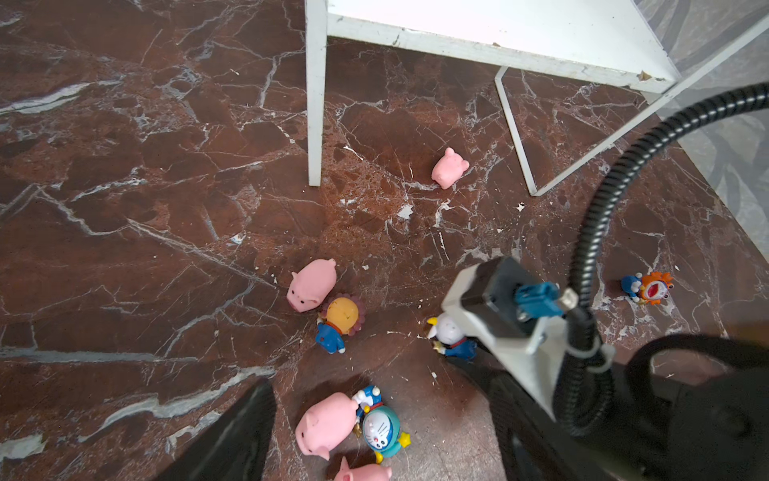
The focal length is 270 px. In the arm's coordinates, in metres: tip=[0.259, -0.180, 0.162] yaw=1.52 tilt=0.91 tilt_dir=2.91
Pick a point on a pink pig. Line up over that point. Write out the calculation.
Pink pig: pixel (326, 425)
Going straight down, the gripper lands at: (338, 381)
Error right in the image ≈ -0.011 m
Error up in the image ≈ -0.027 m
Image right, in the arm's axes = (cos(yaw), sin(yaw)) = (cos(1.52), sin(1.52)) = (0.051, 0.999)
Image up, in the arm's axes = (-sin(yaw), cos(yaw)) = (-0.999, 0.051)
Move = error right · image right + error up · image up = -0.011 · (0.051, 0.999) + (-0.027) · (-0.999, 0.051) = (0.026, -0.012) m
New position = tip + move = (0.259, -0.180) + (0.026, -0.012) = (0.285, -0.192) m
Length of the move = √(0.026² + (-0.012)²) = 0.029 m
Already lined up (within 0.02 m)? 0.029 ≥ 0.02, so no
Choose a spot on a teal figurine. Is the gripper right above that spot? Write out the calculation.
Teal figurine: pixel (380, 429)
Going straight down, the gripper lands at: (338, 381)
Error right in the image ≈ 0.030 m
Error up in the image ≈ -0.030 m
Image right, in the arm's axes = (cos(yaw), sin(yaw)) = (cos(1.52), sin(1.52)) = (0.051, 0.999)
Image up, in the arm's axes = (-sin(yaw), cos(yaw)) = (-0.999, 0.051)
Move = error right · image right + error up · image up = 0.030 · (0.051, 0.999) + (-0.030) · (-0.999, 0.051) = (0.032, 0.028) m
New position = tip + move = (0.259, -0.180) + (0.032, 0.028) = (0.291, -0.152) m
Length of the move = √(0.032² + 0.028²) = 0.043 m
Lined up (within 0.02 m)? 0.043 ≥ 0.02, so no
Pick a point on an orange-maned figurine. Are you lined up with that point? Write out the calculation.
Orange-maned figurine: pixel (649, 287)
Going straight down, the gripper lands at: (338, 381)
Error right in the image ≈ 0.362 m
Error up in the image ≈ 0.088 m
Image right, in the arm's axes = (cos(yaw), sin(yaw)) = (cos(1.52), sin(1.52)) = (0.051, 0.999)
Image up, in the arm's axes = (-sin(yaw), cos(yaw)) = (-0.999, 0.051)
Move = error right · image right + error up · image up = 0.362 · (0.051, 0.999) + 0.088 · (-0.999, 0.051) = (-0.069, 0.366) m
New position = tip + move = (0.259, -0.180) + (-0.069, 0.366) = (0.190, 0.186) m
Length of the move = √((-0.069)² + 0.366²) = 0.372 m
Lined up (within 0.02 m)? 0.372 ≥ 0.02, so no
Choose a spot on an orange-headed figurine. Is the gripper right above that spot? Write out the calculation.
Orange-headed figurine: pixel (341, 317)
Going straight down, the gripper lands at: (338, 381)
Error right in the image ≈ -0.003 m
Error up in the image ≈ 0.046 m
Image right, in the arm's axes = (cos(yaw), sin(yaw)) = (cos(1.52), sin(1.52)) = (0.051, 0.999)
Image up, in the arm's axes = (-sin(yaw), cos(yaw)) = (-0.999, 0.051)
Move = error right · image right + error up · image up = -0.003 · (0.051, 0.999) + 0.046 · (-0.999, 0.051) = (-0.046, -0.001) m
New position = tip + move = (0.259, -0.180) + (-0.046, -0.001) = (0.213, -0.181) m
Length of the move = √((-0.046)² + (-0.001)²) = 0.046 m
Lined up (within 0.02 m)? 0.046 ≥ 0.02, so no
